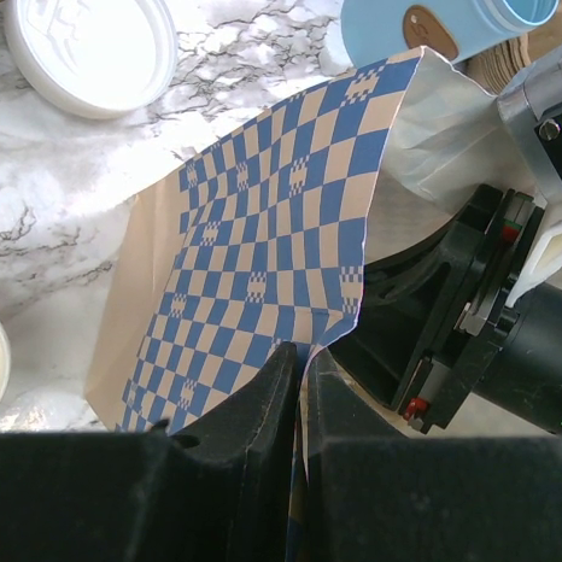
the white lid @ (100, 57) offset from the jaw tips along pointing direction - 21.9 cm
the blue cup @ (380, 29) approach depth from the gripper tips - 36.0 cm
the blue cup @ (380, 29) left-right relation to gripper - right
L/R offset from the gripper to the white lid @ (100, 57) - left 13.2 cm
